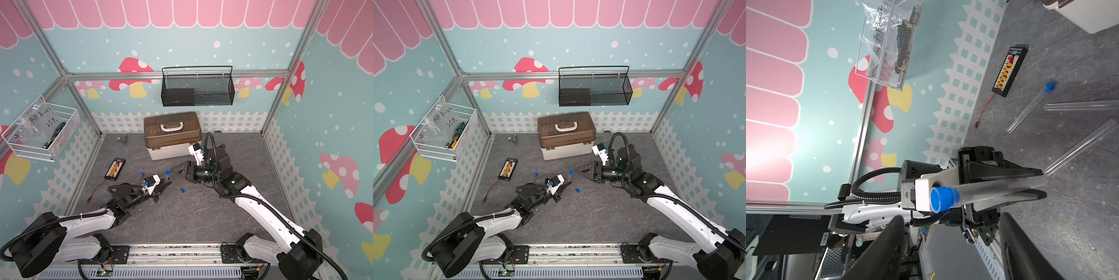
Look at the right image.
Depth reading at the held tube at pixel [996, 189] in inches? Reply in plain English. Close to 6 inches.
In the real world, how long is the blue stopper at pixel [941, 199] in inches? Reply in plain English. Around 1 inch, longest side.
